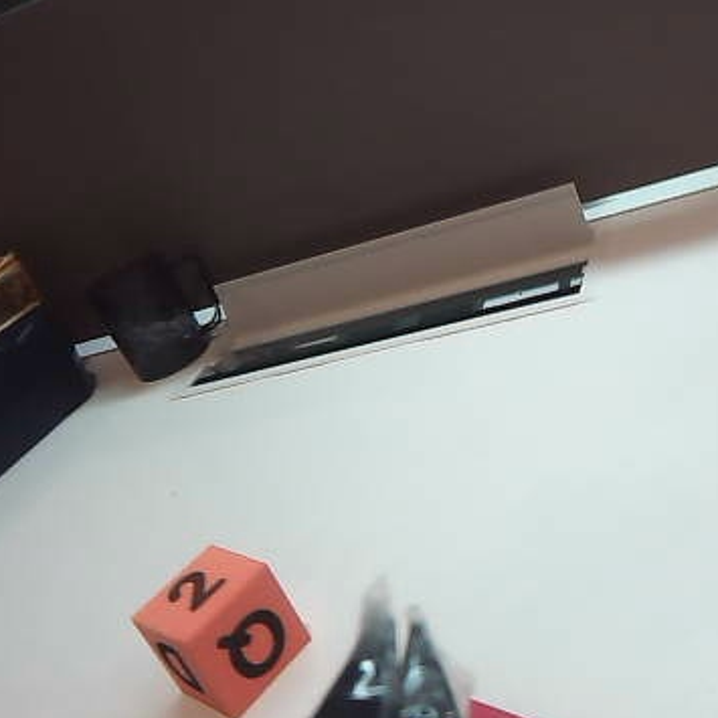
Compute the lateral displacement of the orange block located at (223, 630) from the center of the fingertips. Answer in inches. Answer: 4.6 inches left
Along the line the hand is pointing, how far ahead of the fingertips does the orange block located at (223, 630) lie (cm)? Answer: 21.7 centimeters
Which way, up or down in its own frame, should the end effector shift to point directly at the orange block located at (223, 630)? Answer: down
